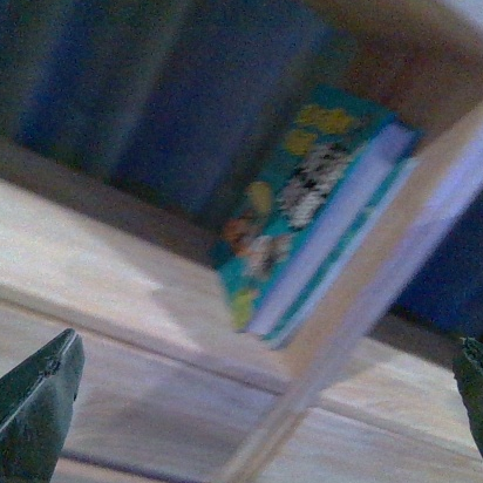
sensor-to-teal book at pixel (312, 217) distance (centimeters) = 43
